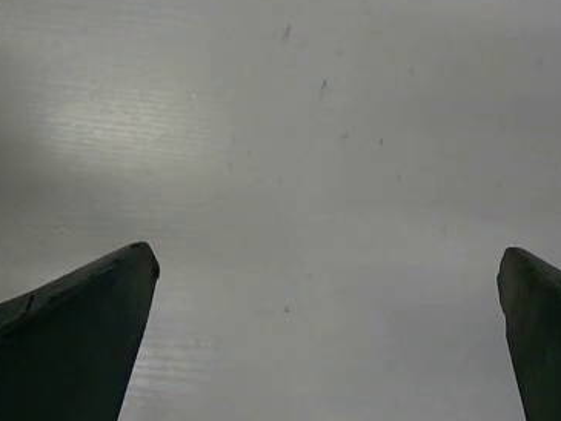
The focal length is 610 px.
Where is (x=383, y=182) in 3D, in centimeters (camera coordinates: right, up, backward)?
(5.7, 1.6, -32.9)

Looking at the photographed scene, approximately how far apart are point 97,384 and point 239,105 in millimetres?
230

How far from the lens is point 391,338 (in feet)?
1.085

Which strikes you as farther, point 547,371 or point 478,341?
point 478,341

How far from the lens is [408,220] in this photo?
1.079 ft

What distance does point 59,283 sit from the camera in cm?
12.3

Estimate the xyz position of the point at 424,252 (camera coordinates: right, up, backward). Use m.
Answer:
(0.080, -0.023, -0.328)

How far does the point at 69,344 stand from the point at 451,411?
0.875ft

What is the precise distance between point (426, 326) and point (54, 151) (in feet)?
0.740

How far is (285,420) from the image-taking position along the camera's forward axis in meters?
0.336

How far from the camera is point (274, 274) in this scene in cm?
33.5

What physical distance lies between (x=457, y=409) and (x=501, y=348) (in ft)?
0.137

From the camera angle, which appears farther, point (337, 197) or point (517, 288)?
point (337, 197)

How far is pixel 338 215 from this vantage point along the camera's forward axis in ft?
1.088

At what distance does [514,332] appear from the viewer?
0.133 meters

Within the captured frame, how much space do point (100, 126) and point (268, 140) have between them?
9.2 centimetres

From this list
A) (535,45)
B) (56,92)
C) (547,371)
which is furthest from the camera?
(56,92)

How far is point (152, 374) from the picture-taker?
0.341 m

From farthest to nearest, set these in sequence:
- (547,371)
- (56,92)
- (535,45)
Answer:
(56,92) → (535,45) → (547,371)

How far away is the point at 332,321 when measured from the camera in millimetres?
333

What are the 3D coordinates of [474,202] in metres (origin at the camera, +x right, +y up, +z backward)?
(0.107, 0.005, -0.326)

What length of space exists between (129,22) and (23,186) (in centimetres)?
10.7
